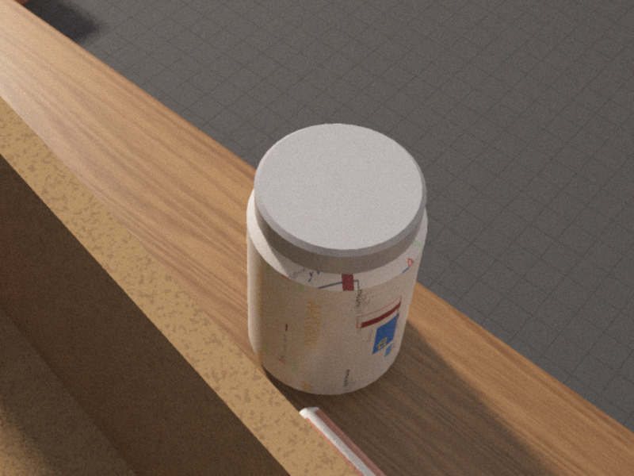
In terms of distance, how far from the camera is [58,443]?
16.29 inches

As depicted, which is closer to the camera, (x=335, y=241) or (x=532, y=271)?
(x=335, y=241)

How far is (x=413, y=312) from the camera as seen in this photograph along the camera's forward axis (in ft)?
1.532

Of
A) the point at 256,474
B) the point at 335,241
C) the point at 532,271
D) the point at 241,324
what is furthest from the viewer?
the point at 532,271

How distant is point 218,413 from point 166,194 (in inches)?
10.33

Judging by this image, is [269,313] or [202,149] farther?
[202,149]

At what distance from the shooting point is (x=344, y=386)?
42.7 centimetres

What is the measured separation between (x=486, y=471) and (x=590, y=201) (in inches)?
39.62

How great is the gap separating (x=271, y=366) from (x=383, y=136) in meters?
0.118

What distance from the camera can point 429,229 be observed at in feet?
4.325

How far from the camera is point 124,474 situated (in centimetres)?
40.7

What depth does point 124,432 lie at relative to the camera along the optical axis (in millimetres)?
377

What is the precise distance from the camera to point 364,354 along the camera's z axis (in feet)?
1.340

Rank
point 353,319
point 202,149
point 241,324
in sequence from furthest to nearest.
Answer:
point 202,149 > point 241,324 > point 353,319

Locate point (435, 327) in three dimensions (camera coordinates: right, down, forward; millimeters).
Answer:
(57, 43, 462)

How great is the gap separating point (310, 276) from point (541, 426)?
0.144 meters

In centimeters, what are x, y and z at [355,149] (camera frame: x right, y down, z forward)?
(1.5, -3.5, 38.1)

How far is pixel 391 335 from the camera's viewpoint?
1.348ft

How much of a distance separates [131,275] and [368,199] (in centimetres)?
12.4

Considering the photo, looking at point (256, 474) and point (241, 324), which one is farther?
point (241, 324)

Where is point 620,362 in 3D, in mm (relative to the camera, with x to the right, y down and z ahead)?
(381, 156, 1207)

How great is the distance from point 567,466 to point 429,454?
0.061 m

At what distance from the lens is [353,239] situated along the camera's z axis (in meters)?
0.354
